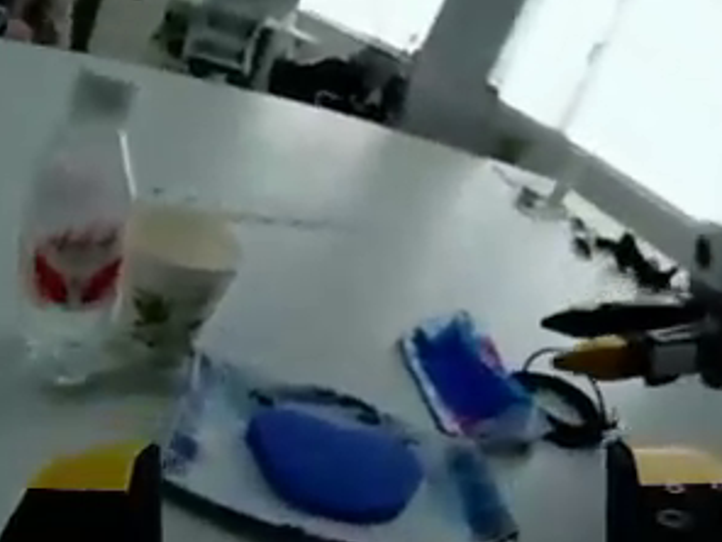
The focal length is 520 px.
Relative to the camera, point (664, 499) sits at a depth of 7.7 cm.
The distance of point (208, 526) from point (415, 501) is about 12.8 cm.
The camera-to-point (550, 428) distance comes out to 40.2 cm.
